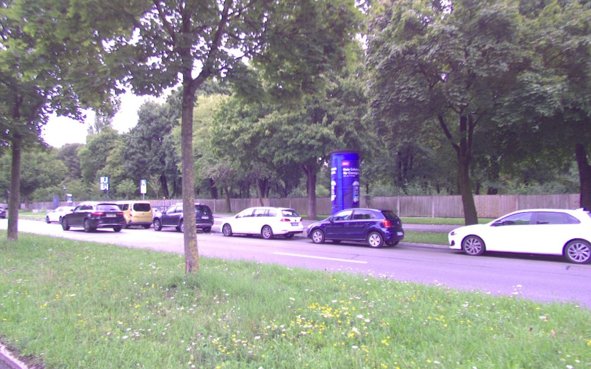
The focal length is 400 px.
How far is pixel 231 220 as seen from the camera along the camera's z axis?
19274 mm

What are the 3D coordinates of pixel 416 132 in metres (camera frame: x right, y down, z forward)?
(6.34, -2.65, 21.16)

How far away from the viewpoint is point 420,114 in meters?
15.2

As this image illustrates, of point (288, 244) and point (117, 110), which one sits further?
point (288, 244)

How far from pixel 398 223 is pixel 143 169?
56398 millimetres

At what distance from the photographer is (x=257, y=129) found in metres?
23.2

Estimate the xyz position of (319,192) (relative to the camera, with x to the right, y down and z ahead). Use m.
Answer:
(2.54, 0.88, 42.28)

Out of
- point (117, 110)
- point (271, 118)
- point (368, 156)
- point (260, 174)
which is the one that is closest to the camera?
point (117, 110)

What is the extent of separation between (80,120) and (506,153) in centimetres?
1940

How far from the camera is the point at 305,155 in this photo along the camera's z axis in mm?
23409

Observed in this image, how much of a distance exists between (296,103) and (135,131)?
6350cm

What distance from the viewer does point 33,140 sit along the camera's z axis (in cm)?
1040

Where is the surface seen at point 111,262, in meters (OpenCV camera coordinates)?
(-4.01, 1.67, 8.41)

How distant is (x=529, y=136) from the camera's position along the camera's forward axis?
690 inches

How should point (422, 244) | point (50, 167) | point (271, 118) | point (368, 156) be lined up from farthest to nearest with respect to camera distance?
point (50, 167) → point (368, 156) → point (271, 118) → point (422, 244)

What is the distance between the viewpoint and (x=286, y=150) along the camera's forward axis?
23.3 metres

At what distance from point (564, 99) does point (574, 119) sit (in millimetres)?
6106

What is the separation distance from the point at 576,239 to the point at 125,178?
6991 centimetres

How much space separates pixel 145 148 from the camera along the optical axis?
6328cm

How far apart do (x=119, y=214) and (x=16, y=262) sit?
39.7ft

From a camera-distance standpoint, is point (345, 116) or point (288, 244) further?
point (345, 116)

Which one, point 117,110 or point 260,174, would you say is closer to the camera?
point 117,110

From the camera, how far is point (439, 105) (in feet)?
48.2
